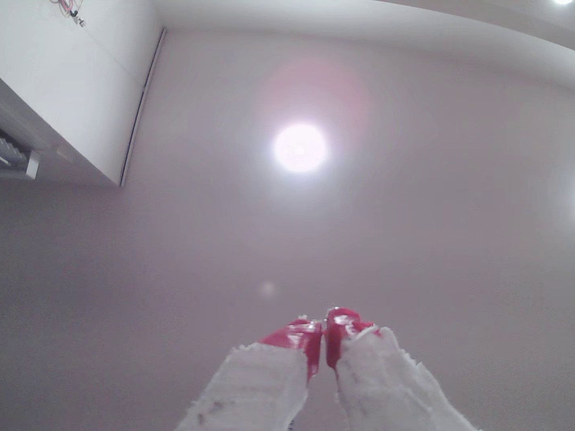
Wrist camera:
Operator: how about pixel (x=86, y=394), is it farther than 900 millimeters from the camera
Robot: No
Operator: Camera-to-pixel (x=527, y=143) range? Measure in millimeters. Leave out the unit.
Robot: 459
Operator: Looking at this photo, what's the depth of pixel (x=104, y=353)? Measure in millimeters. Leave out the unit.
Robot: 410
Operator: Could you work out the distance between pixel (x=86, y=394) and pixel (x=376, y=293)? Measure in millimeters. Leave out the unit.
Robot: 285
Operator: Give me the range from the camera to pixel (x=531, y=232). Measure in millimeters. Leave out the unit.
Robot: 438
Operator: Estimate depth: pixel (x=544, y=347). Measure in millimeters. Leave out the unit.
Robot: 411
Operator: Checking: how far is pixel (x=376, y=293) from my camera right now? Measure in millimeters. Leave out the unit.
Robot: 424
Operator: How far is pixel (x=309, y=245) from me, looking through this camera? Measure in millimeters. Leave out the unit.
Robot: 433
